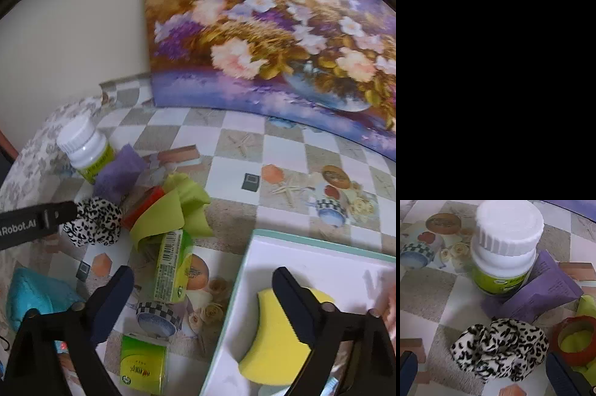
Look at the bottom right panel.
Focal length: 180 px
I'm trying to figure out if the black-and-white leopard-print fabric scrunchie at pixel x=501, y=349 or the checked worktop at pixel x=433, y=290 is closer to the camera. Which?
The black-and-white leopard-print fabric scrunchie.
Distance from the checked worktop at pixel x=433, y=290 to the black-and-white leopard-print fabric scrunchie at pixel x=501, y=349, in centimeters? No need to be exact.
~11 cm
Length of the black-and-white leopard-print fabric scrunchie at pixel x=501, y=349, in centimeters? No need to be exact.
It measures roughly 9 cm.
